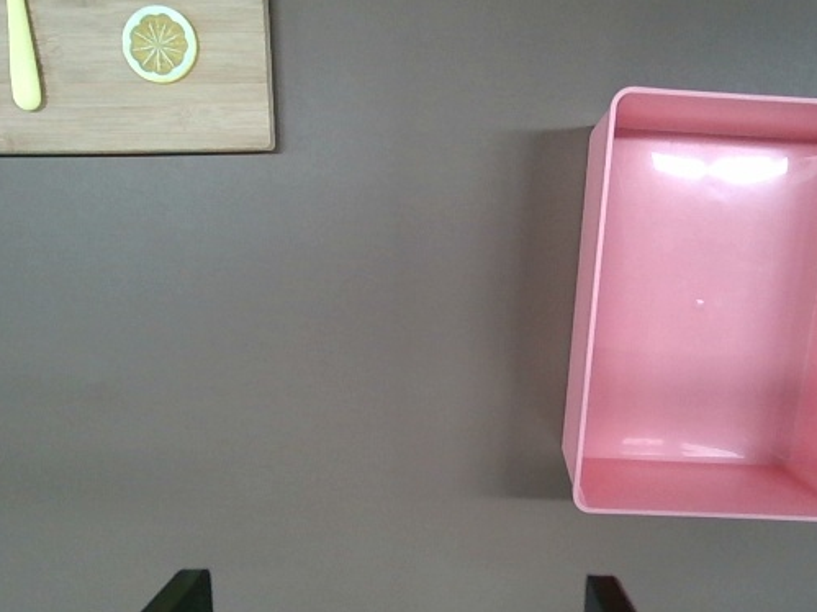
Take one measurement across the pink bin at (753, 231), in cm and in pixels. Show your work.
True size: about 32.5 cm
Opposite edges: (731, 516), (769, 97)
Apparent size = sqrt((769 - 731)^2 + (516 - 97)^2) = 421 px
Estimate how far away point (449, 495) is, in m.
0.609
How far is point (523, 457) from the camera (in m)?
0.602
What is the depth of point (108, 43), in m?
0.514
